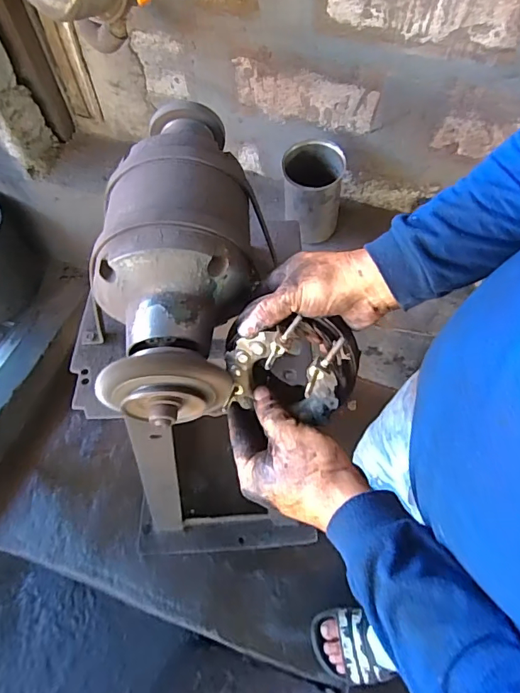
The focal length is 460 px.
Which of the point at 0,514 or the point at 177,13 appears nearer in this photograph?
the point at 177,13

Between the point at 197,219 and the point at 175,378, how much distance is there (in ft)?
0.488

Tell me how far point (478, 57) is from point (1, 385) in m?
1.342

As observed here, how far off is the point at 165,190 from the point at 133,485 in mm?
1096

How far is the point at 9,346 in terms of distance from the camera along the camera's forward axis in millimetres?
1358

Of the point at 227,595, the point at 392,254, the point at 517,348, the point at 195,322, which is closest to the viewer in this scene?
the point at 517,348

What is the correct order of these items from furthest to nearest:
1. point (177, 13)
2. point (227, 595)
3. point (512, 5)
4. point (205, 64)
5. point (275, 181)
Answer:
point (227, 595)
point (275, 181)
point (205, 64)
point (177, 13)
point (512, 5)

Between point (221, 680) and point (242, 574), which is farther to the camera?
point (221, 680)

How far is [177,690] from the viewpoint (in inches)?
62.78

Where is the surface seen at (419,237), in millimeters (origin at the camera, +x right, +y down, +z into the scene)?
(130, -93, 361)

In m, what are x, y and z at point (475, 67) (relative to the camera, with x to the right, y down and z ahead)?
(0.363, -0.471, 0.677)

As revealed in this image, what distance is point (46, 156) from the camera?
109.5 cm

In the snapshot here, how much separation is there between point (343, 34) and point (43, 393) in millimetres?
1178

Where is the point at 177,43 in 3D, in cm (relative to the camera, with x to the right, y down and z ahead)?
(-16.7, -61.5, 82.8)

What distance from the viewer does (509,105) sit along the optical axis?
0.716 m

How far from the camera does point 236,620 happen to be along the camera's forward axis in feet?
3.865

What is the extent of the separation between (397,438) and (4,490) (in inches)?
41.21

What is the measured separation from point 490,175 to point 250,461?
0.313 m

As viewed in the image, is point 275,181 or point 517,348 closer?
point 517,348

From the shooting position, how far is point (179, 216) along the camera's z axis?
42.8cm

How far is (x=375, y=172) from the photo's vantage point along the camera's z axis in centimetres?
93.8

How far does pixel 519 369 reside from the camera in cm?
25.6

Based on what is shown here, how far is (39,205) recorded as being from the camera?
1204 millimetres
